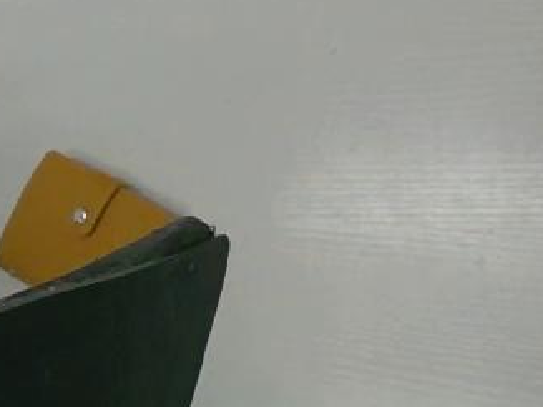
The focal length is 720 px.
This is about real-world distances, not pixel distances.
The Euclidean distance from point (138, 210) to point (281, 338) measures 0.114 m.
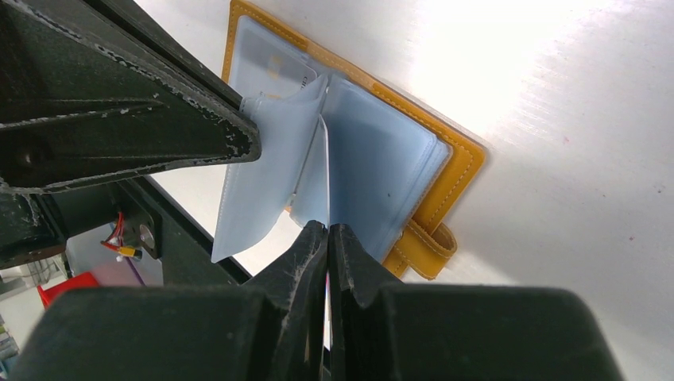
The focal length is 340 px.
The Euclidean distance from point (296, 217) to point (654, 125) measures 0.172 m.
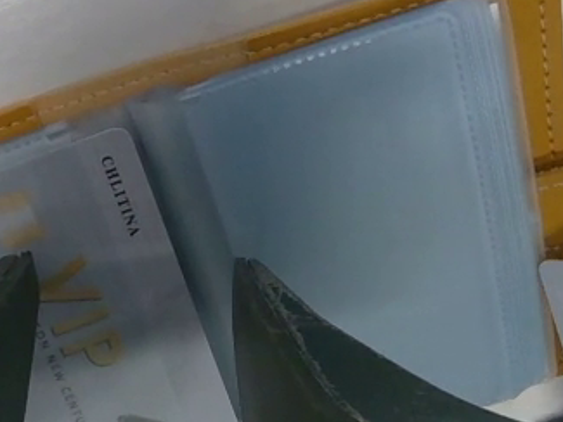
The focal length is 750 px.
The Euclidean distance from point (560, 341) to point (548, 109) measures 0.057 m.
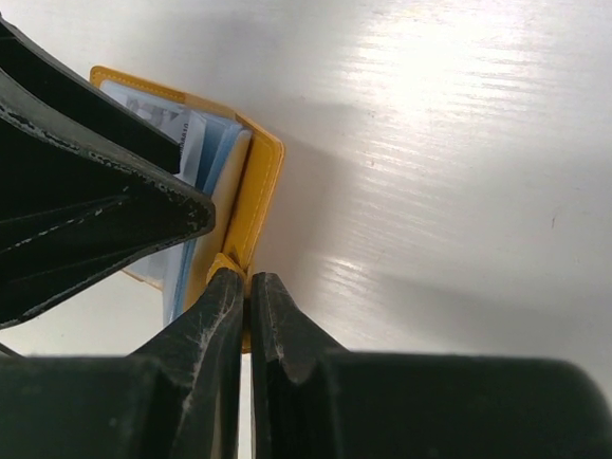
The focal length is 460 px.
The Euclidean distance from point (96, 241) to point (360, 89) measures 0.118 m.
